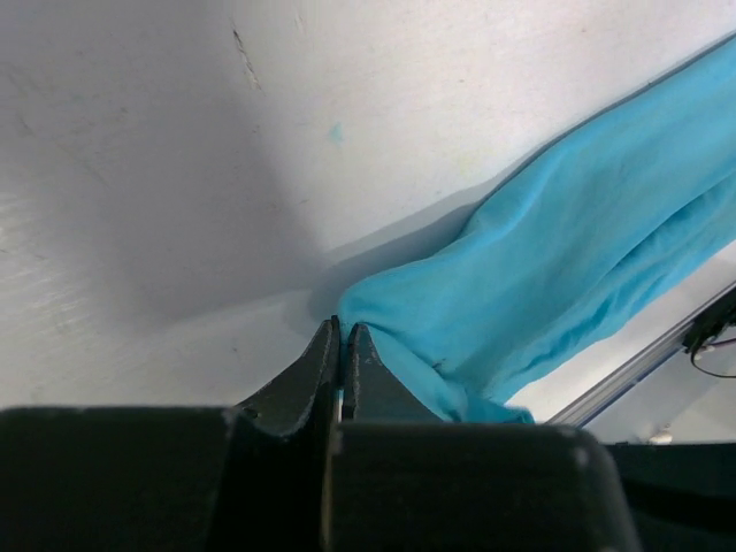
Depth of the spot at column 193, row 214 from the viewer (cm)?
Roughly 12.1 cm.
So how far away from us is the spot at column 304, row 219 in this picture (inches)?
The camera is 5.6 in from the spot at column 304, row 219.
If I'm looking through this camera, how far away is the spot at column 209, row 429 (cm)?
It's about 3.3 cm away.
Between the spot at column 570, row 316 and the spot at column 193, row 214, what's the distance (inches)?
I'd say 9.4 in.
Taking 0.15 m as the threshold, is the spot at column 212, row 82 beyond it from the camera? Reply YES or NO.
NO.
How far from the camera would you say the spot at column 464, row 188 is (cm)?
17.4 cm or so.
